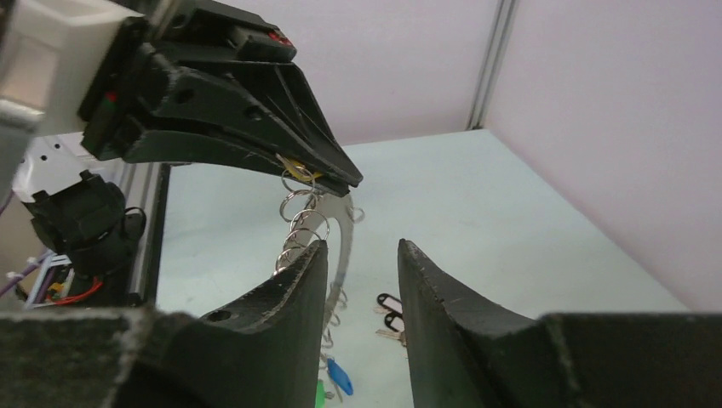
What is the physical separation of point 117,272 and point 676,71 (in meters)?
0.81

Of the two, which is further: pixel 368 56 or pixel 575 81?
pixel 368 56

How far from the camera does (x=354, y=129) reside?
856mm

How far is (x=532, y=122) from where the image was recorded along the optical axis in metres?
0.75

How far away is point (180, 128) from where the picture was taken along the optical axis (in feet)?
0.50

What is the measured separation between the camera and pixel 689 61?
0.47m

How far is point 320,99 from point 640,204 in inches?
24.03

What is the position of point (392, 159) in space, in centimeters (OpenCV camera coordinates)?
(6.0, -9.6, 76.1)

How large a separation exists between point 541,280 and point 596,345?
56.7cm

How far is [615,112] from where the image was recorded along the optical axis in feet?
1.89

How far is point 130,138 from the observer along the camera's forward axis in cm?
14.1

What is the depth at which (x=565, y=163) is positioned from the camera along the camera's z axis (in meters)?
0.69

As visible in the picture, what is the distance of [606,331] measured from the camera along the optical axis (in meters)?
0.03

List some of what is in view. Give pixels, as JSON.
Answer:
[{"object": "keyring", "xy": [344, 229]}]

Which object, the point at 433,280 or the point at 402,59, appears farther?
the point at 402,59

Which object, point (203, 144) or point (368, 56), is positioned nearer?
point (203, 144)

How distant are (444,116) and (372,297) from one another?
22.19 inches

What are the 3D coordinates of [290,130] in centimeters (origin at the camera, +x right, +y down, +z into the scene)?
(-3.6, -3.7, 18.1)
